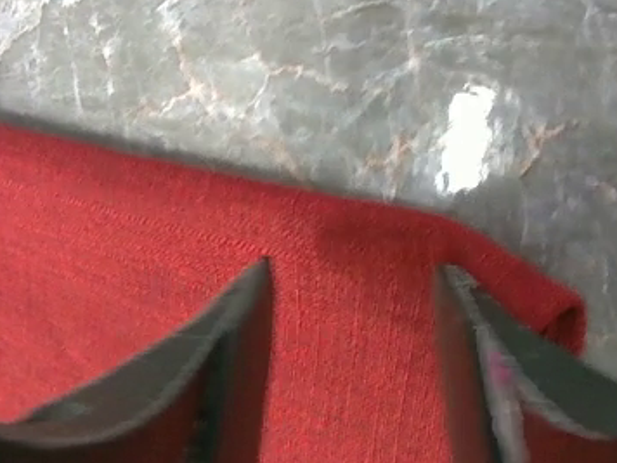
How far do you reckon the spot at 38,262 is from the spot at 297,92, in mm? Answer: 119 mm
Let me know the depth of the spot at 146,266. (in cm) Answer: 21 cm
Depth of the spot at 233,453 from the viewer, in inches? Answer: 4 in
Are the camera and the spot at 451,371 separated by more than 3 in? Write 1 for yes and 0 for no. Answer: 1
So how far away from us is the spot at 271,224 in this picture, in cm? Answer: 18 cm
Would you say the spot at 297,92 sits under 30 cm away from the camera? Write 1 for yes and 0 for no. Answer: 1
